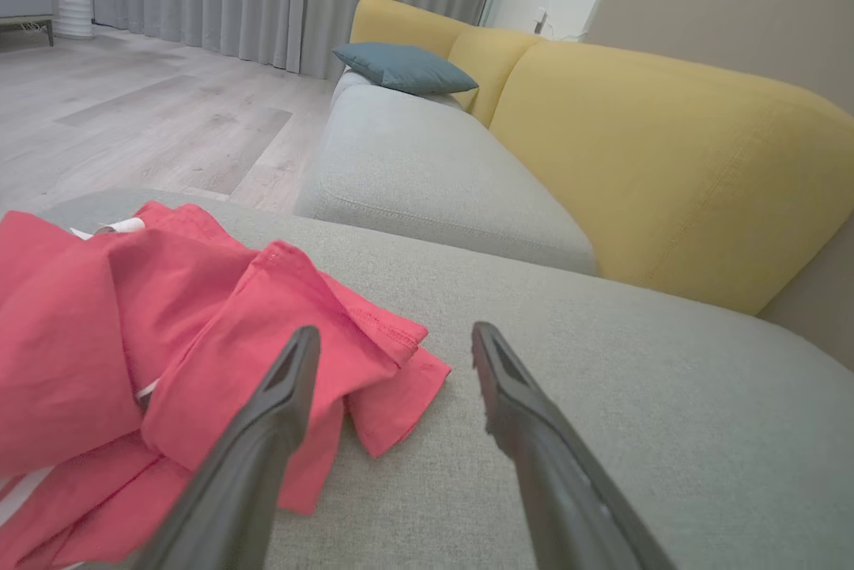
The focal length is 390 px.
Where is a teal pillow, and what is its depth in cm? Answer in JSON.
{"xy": [404, 70], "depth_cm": 150.9}
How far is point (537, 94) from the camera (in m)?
1.192
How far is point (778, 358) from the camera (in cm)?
46.8
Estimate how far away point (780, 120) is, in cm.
53.4
